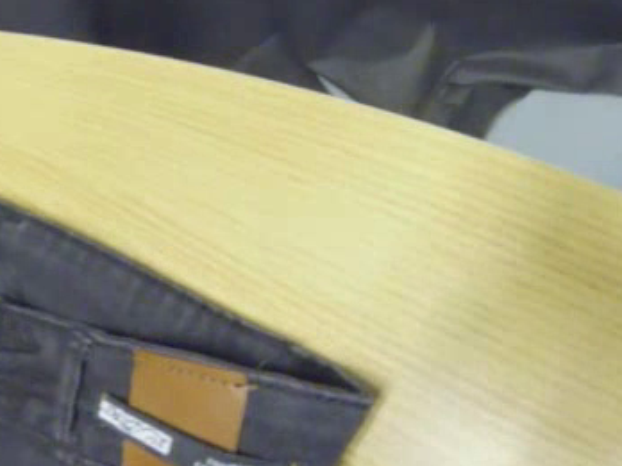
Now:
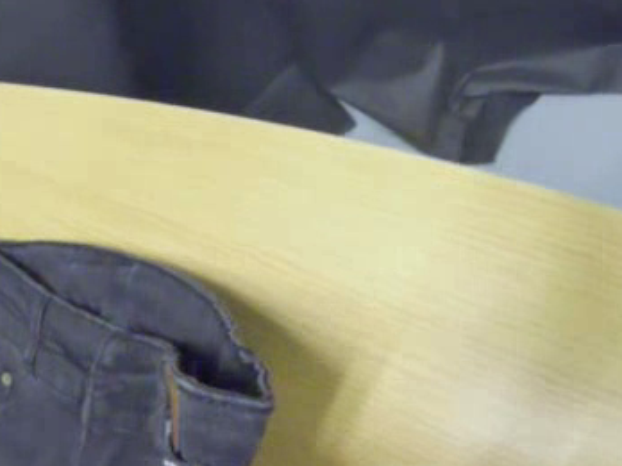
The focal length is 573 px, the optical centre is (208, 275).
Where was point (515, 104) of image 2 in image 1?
[505, 96]
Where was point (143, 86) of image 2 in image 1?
[98, 37]
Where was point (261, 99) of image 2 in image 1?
[237, 71]
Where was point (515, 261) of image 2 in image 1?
[447, 231]
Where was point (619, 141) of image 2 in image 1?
[610, 144]
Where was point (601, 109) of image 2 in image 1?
[596, 110]
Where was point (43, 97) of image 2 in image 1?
out of view
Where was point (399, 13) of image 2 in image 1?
out of view
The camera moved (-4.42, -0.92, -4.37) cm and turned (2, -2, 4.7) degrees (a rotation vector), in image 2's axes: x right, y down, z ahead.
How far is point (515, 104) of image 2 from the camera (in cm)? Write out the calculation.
Match in image 1: (505, 96)
Lens distortion: too large to triangulate
Depth by eye ≈ 84.4 cm
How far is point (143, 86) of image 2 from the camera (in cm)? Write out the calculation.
Match in image 1: (98, 37)
Lens distortion: too large to triangulate
Depth by eye ≈ 65.9 cm
